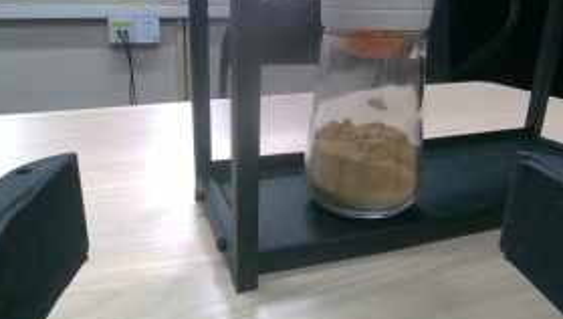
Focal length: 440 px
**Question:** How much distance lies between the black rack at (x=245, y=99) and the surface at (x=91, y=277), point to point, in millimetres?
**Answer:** approximately 135 millimetres

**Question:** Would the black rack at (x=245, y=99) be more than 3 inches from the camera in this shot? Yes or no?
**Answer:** yes

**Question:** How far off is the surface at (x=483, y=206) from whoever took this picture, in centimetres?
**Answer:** approximately 30.5 centimetres

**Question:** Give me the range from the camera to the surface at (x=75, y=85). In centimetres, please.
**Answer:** approximately 151.0 centimetres

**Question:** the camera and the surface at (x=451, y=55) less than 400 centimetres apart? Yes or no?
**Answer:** yes

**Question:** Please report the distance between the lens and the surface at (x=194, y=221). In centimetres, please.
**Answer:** approximately 30.8 centimetres

